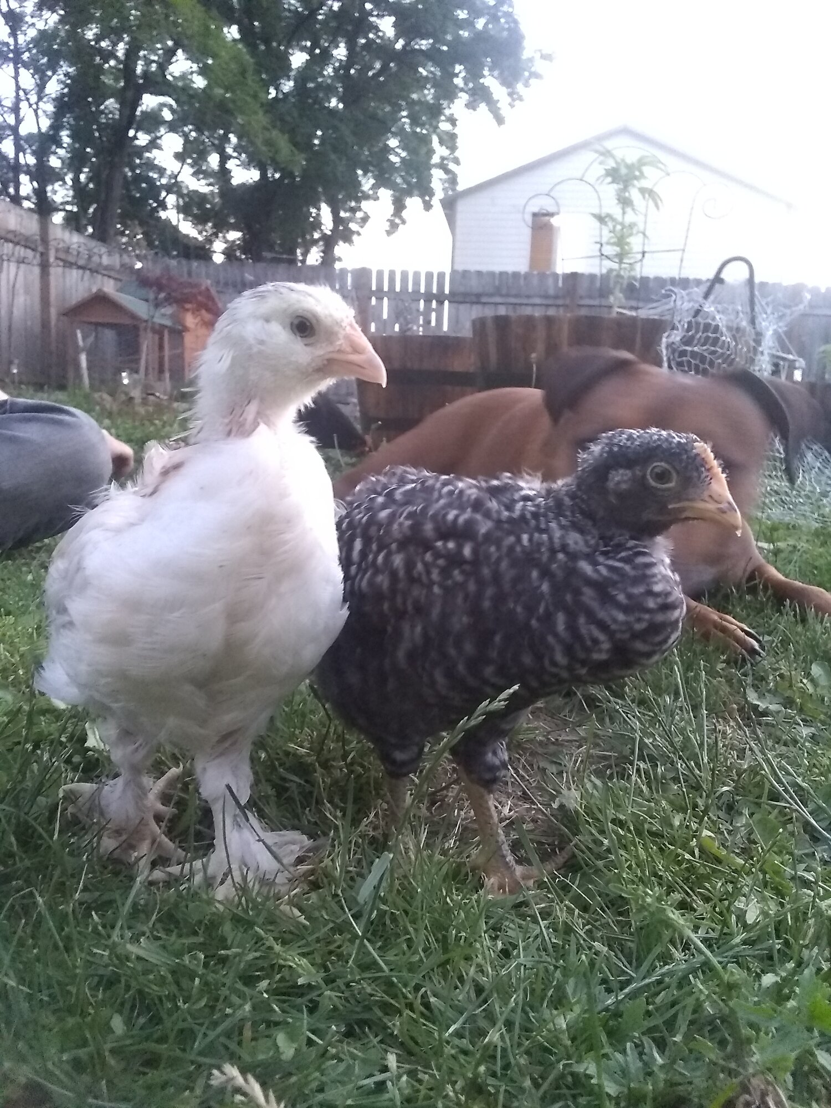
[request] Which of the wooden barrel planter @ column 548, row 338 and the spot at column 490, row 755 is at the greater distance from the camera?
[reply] The wooden barrel planter @ column 548, row 338 is further away.
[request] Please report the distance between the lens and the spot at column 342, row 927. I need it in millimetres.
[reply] The camera is 1632 mm from the spot at column 342, row 927.
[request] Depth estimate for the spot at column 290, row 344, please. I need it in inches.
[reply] Close to 66.3 in.
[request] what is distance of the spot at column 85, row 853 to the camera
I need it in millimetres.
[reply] The camera is 1706 mm from the spot at column 85, row 853.
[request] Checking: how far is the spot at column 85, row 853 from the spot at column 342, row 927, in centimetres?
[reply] That's roughly 38.1 cm.
